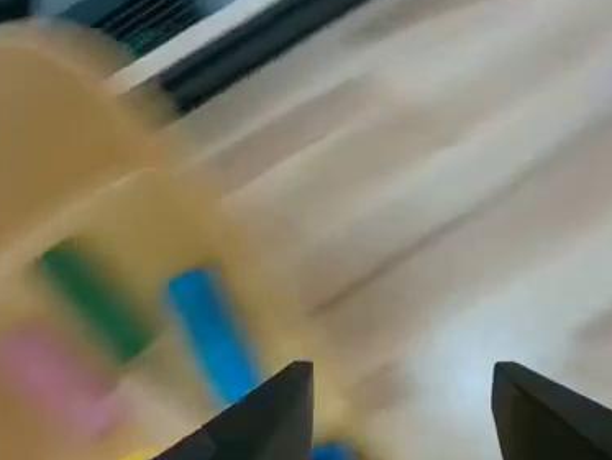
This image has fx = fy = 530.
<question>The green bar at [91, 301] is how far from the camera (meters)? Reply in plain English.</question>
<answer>I'd estimate 0.293 m.</answer>
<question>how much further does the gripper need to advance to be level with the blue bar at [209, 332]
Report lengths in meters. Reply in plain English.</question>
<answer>About 0.170 m along the axis.</answer>
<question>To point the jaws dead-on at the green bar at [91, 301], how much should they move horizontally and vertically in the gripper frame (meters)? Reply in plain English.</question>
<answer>Shift 0.158 m to the left and 0.051 m down.</answer>
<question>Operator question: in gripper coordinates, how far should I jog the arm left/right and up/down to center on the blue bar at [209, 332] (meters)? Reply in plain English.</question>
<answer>The alignment correction needed for the blue bar at [209, 332] in the gripper frame is 0.092 m to the left and 0.067 m down.</answer>
